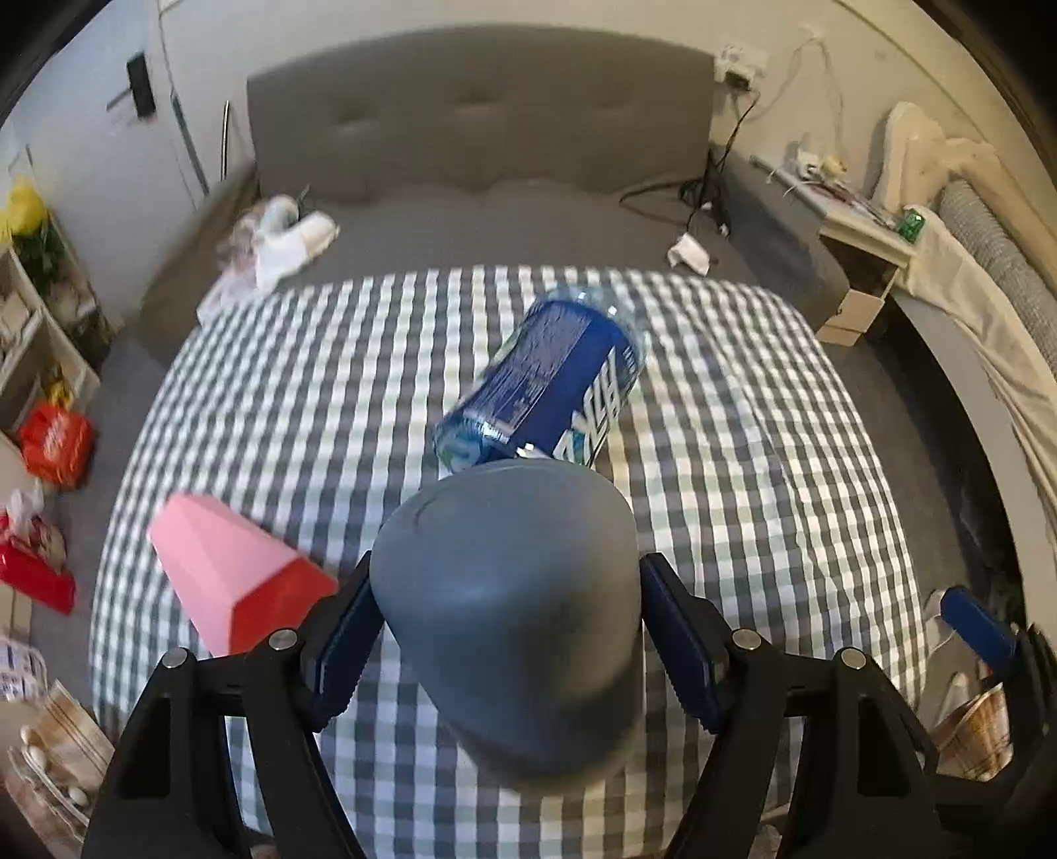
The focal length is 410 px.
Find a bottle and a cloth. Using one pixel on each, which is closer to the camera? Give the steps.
Bottle: pixel (555, 386), depth ≈ 16.4 cm
Cloth: pixel (298, 407), depth ≈ 23.9 cm
Compare the depths: 16.4 < 23.9
Closer: bottle
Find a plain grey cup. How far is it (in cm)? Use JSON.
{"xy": [504, 577], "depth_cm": 7.8}
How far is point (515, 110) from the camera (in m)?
0.68
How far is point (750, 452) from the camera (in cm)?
21.9
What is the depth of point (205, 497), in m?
0.17
